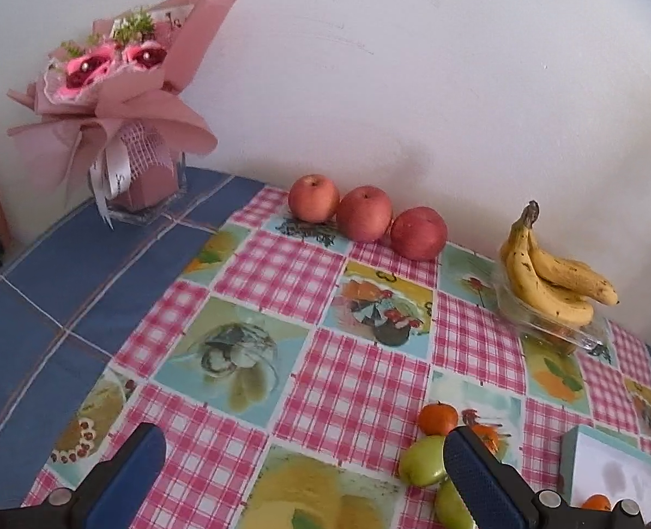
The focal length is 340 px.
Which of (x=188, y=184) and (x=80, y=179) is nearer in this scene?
(x=80, y=179)

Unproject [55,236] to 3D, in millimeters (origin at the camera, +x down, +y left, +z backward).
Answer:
(-66, 409, -394)

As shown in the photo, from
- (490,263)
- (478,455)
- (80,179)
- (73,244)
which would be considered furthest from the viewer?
(490,263)

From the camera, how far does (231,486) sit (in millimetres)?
206

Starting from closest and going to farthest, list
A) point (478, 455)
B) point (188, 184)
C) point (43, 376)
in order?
1. point (478, 455)
2. point (43, 376)
3. point (188, 184)

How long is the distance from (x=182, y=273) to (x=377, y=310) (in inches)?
9.01

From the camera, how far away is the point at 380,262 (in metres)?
0.443

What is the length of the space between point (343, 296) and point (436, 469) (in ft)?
0.691

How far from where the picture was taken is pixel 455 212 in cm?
49.4

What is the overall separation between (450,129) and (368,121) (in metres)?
0.117

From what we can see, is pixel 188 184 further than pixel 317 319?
Yes

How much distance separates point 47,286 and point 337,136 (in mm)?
459

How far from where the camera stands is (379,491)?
0.221m

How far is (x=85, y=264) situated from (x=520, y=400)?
1.821 ft

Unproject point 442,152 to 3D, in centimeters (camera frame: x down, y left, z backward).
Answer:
(-16.9, -17.1, -45.4)

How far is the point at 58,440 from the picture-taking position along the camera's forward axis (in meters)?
0.192

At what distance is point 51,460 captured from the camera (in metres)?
0.176

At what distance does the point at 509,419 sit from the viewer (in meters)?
0.286

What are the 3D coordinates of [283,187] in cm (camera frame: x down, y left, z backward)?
(-13.3, 7.0, -55.9)

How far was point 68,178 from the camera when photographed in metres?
0.324

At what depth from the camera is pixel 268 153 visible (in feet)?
1.755

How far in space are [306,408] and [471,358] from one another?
19.2 cm

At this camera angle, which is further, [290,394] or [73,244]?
[73,244]
